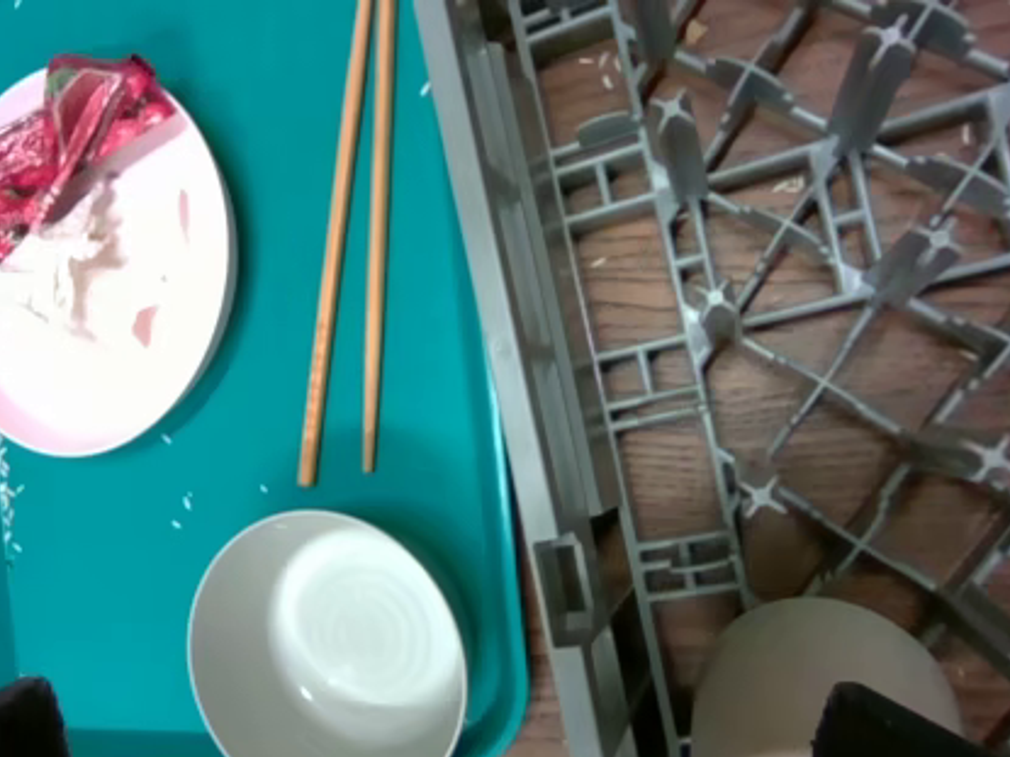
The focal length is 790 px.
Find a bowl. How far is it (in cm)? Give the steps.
Position in the image: (327, 648)
Edge pixels: (191, 665), (466, 665)
Size in the image = 466 - 191 = 275 px
Real size ≈ 11.2 cm
Distance from the camera = focal length * real size / size in the image = 790 * 11.2 / 275 = 32.2 cm
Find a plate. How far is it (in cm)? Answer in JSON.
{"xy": [71, 393], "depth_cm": 39.3}
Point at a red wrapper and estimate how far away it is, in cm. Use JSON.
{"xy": [1, 181], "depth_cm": 36.7}
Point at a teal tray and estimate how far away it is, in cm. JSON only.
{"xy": [83, 563], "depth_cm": 40.2}
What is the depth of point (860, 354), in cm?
27.0
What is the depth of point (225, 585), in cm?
32.6
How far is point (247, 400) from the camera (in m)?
0.362
